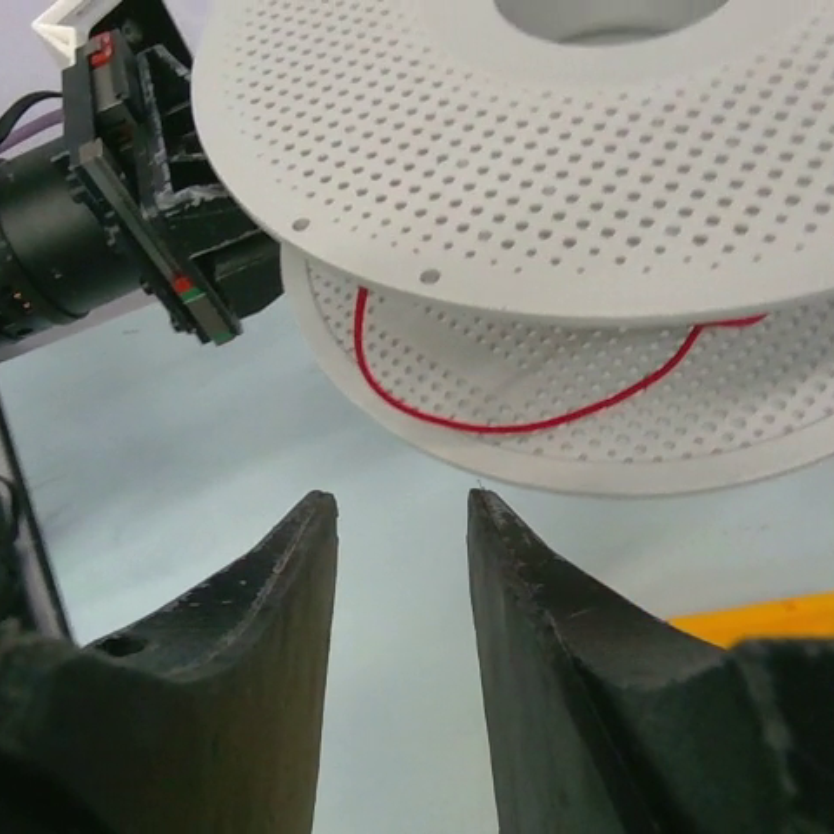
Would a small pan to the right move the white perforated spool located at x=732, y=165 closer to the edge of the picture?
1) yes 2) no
2) no
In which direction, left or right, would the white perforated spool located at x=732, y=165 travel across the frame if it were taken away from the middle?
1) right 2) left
1) right
